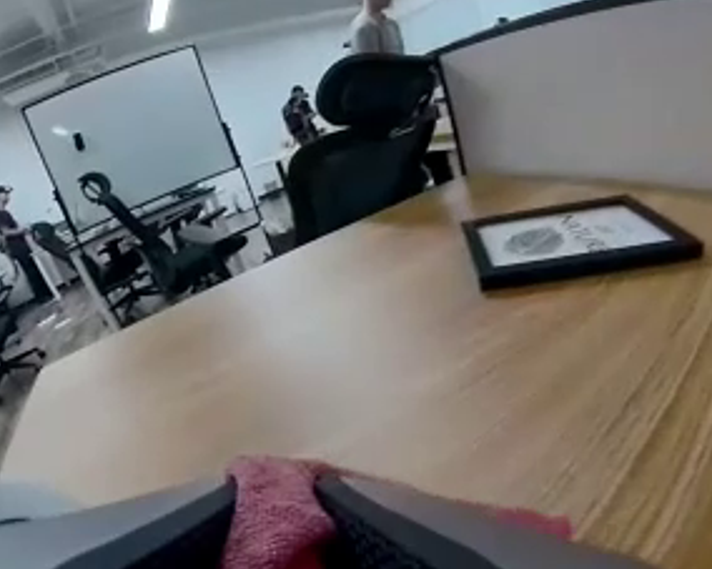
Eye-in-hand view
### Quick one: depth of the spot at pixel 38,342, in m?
2.936

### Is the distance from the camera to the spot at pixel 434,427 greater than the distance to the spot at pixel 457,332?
No

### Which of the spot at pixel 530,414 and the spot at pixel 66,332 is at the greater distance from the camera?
spot at pixel 66,332

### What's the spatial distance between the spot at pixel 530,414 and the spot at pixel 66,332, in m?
4.029

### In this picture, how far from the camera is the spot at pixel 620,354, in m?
0.221

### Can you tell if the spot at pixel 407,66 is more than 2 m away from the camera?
No

